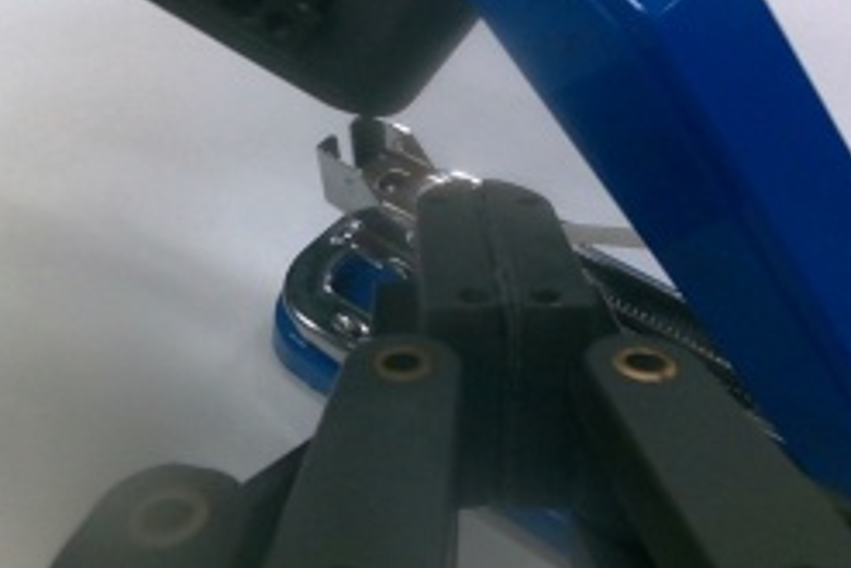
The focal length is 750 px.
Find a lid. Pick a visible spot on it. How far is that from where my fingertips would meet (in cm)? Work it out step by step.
Where the fingertips would meet: pixel (468, 239), depth ≈ 11.2 cm
Lid: pixel (663, 94), depth ≈ 8.3 cm
Forward = object depth − fingertip depth = 8.3 − 11.2 = -2.9 cm
Right of the fingertips ≈ 1.9 cm
Down from the fingertips ≈ -1.8 cm
Distance = √(forward² + right² + down²) = √((-2.9)² + 1.9² + (-1.8)²) = 3.9 cm
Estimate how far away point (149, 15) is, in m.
0.283
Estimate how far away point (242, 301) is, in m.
0.173
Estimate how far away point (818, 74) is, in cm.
20.4
